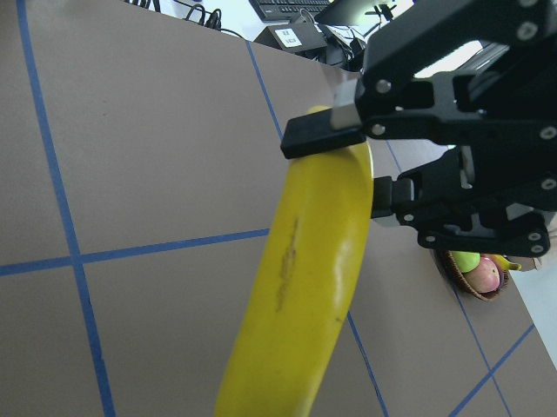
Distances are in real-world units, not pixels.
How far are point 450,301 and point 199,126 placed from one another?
2.204 ft

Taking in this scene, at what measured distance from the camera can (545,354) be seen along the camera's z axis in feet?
3.75

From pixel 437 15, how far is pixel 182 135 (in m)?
0.49

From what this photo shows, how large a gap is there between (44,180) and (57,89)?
0.414 feet

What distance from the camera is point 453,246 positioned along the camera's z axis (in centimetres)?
23.5

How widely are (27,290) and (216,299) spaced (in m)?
0.21

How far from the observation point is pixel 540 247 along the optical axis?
0.695 ft

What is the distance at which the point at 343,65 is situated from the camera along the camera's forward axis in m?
1.18

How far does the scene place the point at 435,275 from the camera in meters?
0.91

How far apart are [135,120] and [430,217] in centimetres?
44.3

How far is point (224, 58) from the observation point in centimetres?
73.1

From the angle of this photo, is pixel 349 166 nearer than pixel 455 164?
Yes

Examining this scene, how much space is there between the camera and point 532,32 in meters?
0.13

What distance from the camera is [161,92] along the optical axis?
597 millimetres

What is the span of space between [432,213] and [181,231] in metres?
0.37

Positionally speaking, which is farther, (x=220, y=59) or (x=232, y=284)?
(x=220, y=59)

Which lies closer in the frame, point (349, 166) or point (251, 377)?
point (251, 377)

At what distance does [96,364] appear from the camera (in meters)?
0.40

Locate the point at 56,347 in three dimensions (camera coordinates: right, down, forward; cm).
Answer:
(-20.9, 13.0, 37.9)

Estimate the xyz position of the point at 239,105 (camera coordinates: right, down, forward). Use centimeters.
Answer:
(-6.7, -18.3, 70.5)

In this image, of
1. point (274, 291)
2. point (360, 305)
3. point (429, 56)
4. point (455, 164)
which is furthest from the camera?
point (360, 305)

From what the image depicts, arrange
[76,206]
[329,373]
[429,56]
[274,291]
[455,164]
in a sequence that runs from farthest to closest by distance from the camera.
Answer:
[329,373]
[76,206]
[455,164]
[274,291]
[429,56]

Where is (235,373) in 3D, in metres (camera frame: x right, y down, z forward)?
(-0.018, 0.069, 0.171)
